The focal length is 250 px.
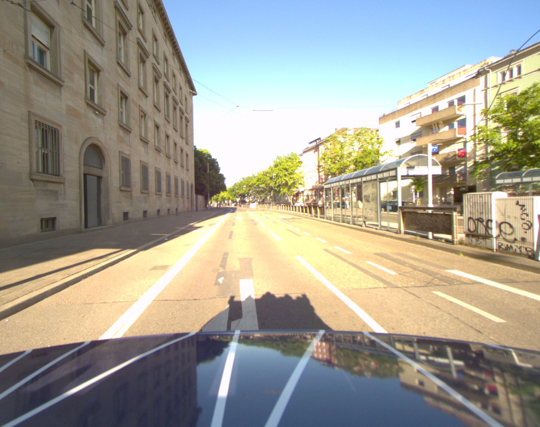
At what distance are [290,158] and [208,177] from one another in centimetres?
2587

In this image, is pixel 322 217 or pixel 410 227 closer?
pixel 410 227

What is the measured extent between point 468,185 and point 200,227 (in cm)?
3323

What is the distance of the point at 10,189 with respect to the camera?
7.01 m

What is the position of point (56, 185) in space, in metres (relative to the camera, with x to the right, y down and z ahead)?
(-8.62, -1.13, 8.94)

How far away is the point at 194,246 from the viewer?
944 centimetres

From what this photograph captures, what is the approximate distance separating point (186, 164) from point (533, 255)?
33.5 m

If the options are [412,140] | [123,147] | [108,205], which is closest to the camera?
[108,205]

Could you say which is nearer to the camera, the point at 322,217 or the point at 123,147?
the point at 123,147

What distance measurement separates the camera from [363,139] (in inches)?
1694

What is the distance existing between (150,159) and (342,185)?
595 inches

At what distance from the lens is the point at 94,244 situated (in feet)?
29.1

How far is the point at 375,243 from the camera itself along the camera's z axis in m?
9.89

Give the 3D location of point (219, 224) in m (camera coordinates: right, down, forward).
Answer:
(-3.96, 0.82, 18.39)

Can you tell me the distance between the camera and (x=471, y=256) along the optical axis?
711 cm

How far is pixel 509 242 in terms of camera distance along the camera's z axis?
6518 millimetres

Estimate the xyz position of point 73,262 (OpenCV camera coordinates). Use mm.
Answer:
(-5490, 1364, 6291)

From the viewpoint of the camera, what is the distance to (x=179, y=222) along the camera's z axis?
760 inches

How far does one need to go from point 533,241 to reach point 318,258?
4.44m

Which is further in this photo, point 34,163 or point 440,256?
point 34,163

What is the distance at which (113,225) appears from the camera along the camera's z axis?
44.4 ft

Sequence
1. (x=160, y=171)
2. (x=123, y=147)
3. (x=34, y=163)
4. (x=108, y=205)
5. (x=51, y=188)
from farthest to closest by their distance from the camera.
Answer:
(x=160, y=171) > (x=123, y=147) > (x=108, y=205) > (x=51, y=188) > (x=34, y=163)

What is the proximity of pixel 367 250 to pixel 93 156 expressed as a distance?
43.7ft
